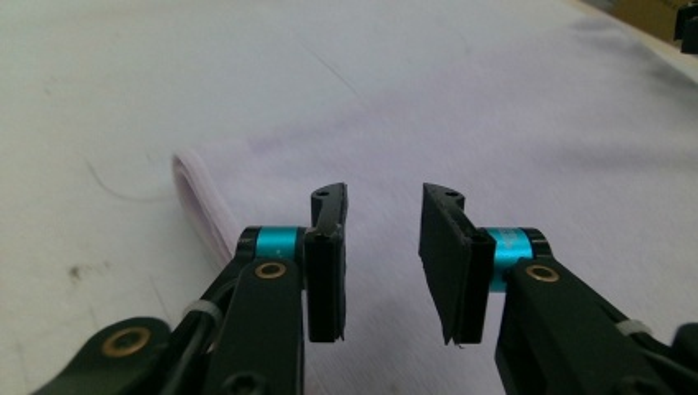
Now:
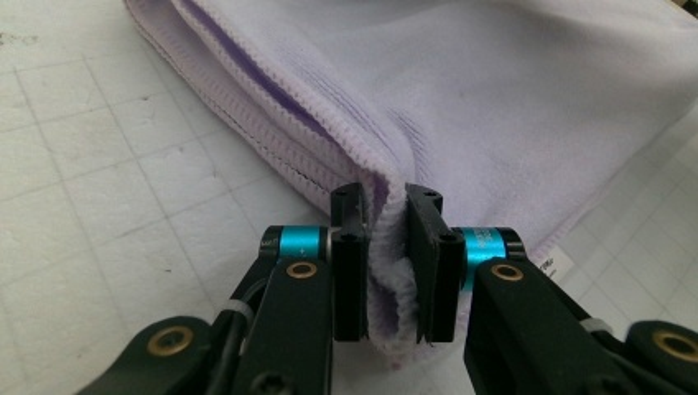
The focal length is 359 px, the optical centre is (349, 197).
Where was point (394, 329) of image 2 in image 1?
moved
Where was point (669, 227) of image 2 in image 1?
out of view
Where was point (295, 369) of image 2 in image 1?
on the gripper
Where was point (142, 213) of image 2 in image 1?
out of view
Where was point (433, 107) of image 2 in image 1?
hidden
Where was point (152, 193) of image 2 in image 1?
out of view
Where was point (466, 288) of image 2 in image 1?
on the gripper
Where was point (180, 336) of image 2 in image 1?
on the gripper
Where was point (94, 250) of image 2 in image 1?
out of view
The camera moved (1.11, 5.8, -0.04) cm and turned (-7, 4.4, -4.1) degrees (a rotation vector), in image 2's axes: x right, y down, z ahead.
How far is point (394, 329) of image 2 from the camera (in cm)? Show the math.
Match in image 1: it moved, so can't triangulate
Depth by eye ≈ 8.6 cm
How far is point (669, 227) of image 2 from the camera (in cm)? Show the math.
Match in image 1: out of view, so can't triangulate
Depth by eye ≈ 16.5 cm
